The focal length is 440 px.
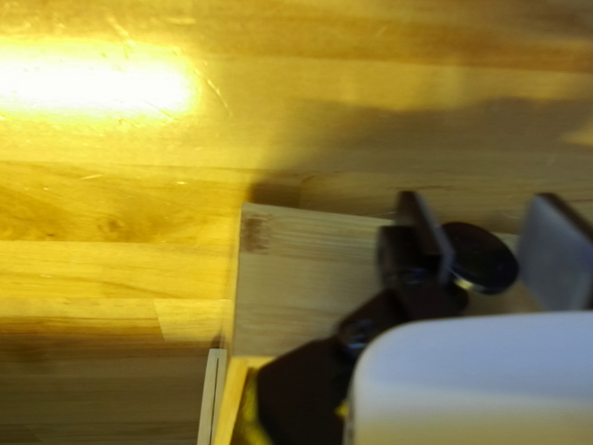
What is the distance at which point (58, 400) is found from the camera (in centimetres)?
32.4

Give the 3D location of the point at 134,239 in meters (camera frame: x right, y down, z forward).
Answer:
(-0.075, 0.008, 0.201)

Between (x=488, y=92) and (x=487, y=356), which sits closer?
(x=487, y=356)

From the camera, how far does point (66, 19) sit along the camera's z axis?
0.130m

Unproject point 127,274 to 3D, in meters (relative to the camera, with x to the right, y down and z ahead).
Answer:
(-0.085, 0.026, 0.219)

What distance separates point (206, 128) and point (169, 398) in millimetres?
249

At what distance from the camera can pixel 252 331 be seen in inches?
5.33

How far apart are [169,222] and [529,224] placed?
0.466 feet

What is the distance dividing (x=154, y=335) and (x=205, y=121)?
158mm

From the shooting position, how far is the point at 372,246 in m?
0.172

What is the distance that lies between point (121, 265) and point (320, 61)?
13.9 cm

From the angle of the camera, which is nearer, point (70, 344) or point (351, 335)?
point (351, 335)

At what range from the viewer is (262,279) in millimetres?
151

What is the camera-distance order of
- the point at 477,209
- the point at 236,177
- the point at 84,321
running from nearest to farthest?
the point at 236,177, the point at 477,209, the point at 84,321

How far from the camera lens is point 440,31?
139 mm

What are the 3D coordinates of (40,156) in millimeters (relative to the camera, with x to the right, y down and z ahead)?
(-97, -25, 165)

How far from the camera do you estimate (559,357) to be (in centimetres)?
7.0

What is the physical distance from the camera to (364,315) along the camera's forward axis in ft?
0.346

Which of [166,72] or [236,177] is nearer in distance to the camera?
[166,72]

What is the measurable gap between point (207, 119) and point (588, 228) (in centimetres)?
12.5

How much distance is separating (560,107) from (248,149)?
11.6 centimetres

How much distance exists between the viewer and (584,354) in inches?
2.76

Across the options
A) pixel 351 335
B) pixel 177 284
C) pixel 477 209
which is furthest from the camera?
pixel 177 284
